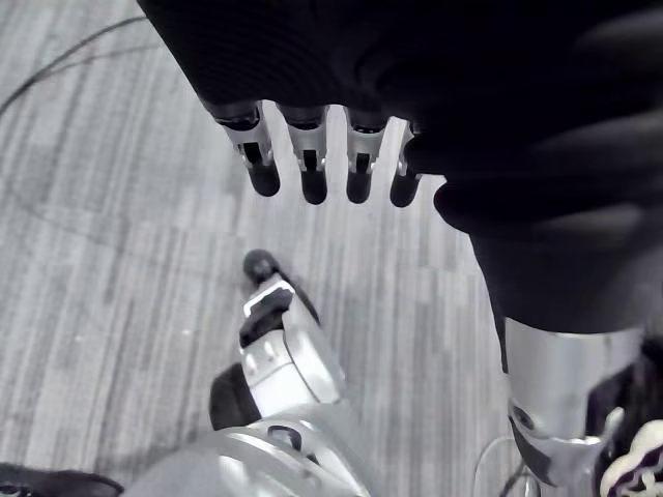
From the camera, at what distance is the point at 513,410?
16.1cm

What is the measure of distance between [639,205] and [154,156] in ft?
2.28

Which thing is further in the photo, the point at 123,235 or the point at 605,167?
the point at 123,235

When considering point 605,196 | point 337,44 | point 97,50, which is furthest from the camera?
point 97,50

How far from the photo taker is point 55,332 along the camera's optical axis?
511 mm

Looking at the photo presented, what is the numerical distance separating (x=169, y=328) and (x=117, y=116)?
0.41m

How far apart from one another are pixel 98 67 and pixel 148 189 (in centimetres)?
25.4

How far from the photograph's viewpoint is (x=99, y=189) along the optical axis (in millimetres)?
561

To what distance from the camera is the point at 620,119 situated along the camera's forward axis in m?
0.07

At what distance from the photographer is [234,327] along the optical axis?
0.59 m

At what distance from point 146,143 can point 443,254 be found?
68.0cm

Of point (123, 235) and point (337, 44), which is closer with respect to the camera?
point (337, 44)

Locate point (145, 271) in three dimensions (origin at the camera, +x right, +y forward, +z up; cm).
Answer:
(-35.4, 56.4, -2.6)

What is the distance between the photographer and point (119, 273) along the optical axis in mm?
552

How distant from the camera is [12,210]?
0.52 m

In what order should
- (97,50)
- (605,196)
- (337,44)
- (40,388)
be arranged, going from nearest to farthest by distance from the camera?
(337,44), (605,196), (40,388), (97,50)

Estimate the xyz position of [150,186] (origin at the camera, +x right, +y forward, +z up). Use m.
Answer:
(-0.358, 0.585, 0.132)

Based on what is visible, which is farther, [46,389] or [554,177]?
[46,389]

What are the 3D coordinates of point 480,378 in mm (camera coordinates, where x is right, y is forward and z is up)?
(336, 766, -296)

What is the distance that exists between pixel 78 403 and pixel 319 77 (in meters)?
0.66

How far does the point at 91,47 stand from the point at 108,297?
47.5cm

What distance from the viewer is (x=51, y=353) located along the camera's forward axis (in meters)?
0.50

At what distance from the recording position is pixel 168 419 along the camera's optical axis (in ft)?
1.75
